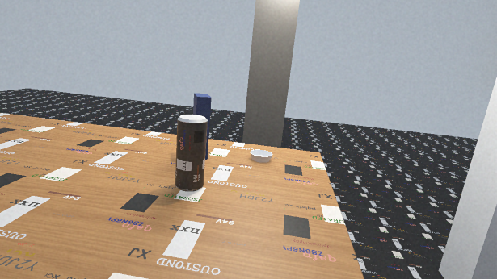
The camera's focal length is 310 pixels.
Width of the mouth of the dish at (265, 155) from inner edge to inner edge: 54 mm
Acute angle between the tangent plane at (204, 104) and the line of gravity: 0 degrees
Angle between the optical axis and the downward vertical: 75 degrees
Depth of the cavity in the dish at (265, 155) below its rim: 13 mm
